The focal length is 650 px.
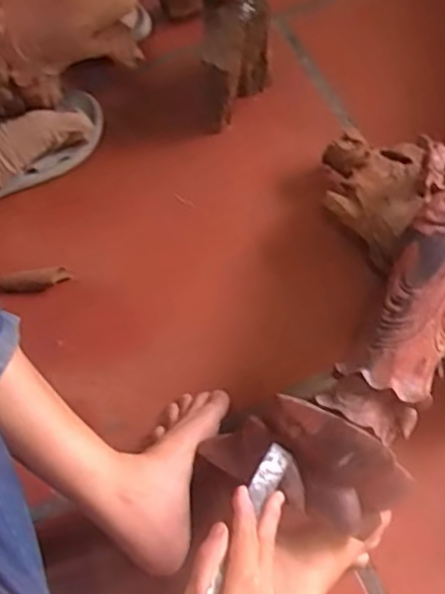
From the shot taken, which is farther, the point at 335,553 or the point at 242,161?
the point at 242,161

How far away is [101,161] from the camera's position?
0.89 metres

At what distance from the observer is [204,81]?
894 millimetres

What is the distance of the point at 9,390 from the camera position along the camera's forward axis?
55.8 cm

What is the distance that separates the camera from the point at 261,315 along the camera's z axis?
0.78m

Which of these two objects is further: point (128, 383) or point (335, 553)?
point (128, 383)

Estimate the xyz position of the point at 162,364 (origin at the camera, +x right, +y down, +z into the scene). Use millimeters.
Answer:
(-69, 80, 763)

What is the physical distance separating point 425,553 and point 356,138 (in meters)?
0.49

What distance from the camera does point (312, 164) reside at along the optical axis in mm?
854

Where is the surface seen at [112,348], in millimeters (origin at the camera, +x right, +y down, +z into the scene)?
(-128, 62, 771)

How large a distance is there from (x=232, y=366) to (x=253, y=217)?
201mm

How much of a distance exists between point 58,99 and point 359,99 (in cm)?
41.8

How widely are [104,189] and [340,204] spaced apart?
12.27 inches

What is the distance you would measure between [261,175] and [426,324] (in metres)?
0.35

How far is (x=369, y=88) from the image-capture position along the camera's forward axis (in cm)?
96.8

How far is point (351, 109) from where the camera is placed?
966 millimetres

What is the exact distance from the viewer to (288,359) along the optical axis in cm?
74.7

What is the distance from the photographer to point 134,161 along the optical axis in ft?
2.92

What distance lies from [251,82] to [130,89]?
161 mm

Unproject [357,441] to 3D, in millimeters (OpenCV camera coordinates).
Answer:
(119, 127, 558)

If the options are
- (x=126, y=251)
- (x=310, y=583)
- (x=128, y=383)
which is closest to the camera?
(x=310, y=583)

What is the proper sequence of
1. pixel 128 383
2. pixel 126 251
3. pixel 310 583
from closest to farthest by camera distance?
pixel 310 583 < pixel 128 383 < pixel 126 251

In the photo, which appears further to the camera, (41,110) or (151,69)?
(151,69)
